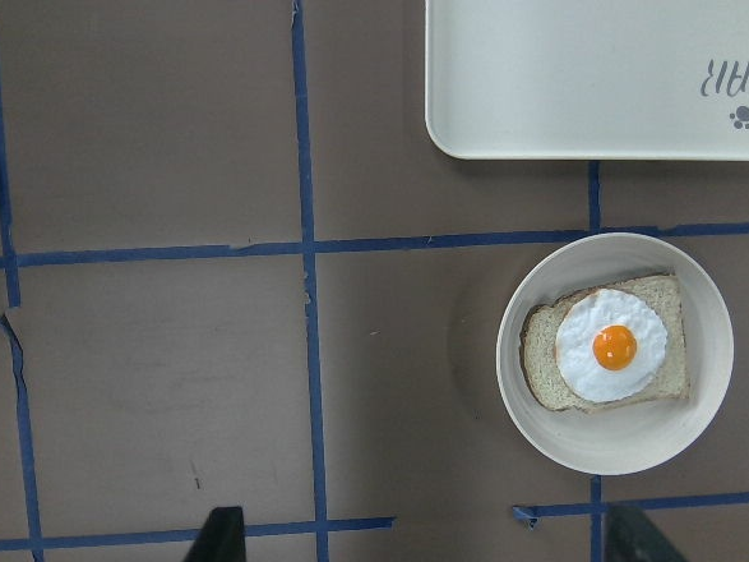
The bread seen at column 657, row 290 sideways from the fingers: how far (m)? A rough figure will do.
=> 0.22 m to the right, approximately.
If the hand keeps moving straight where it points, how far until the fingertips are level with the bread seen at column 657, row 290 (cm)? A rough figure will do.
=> That'd be 33 cm.
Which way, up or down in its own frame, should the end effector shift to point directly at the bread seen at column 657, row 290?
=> Go up.
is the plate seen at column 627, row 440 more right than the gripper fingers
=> yes
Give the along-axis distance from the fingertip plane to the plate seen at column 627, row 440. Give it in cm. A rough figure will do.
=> 34 cm forward.
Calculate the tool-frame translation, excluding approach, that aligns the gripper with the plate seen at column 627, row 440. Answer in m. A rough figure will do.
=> It's 0.20 m to the right and 0.09 m down.
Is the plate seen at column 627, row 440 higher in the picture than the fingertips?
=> Yes.
